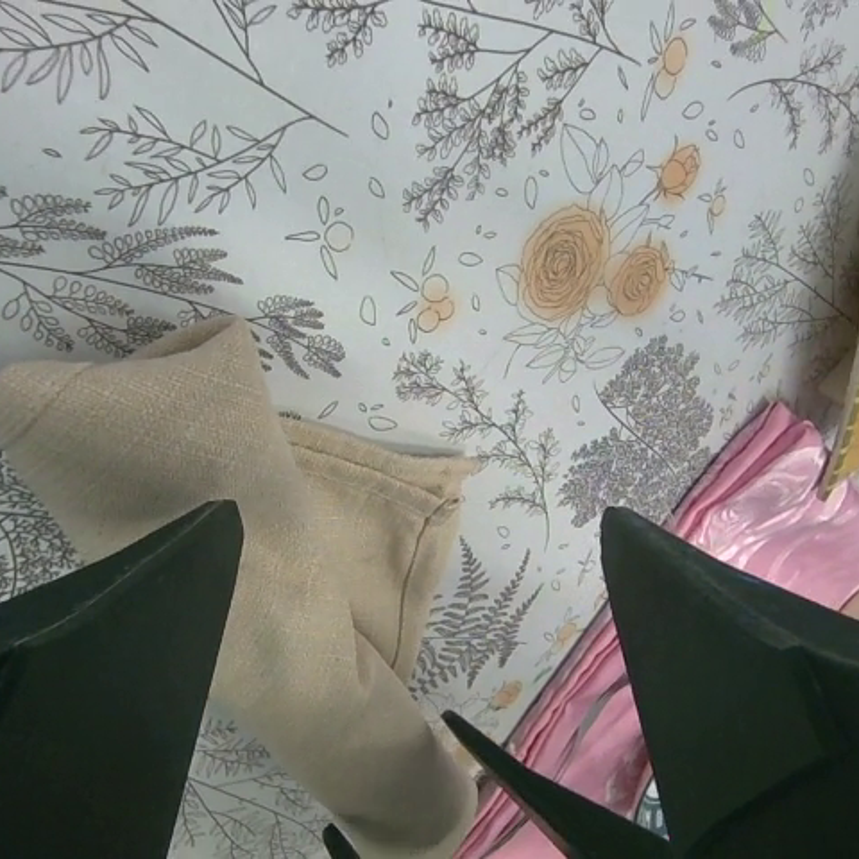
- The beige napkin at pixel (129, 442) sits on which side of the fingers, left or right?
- left
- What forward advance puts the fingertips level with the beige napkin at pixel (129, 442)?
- 0.9 centimetres
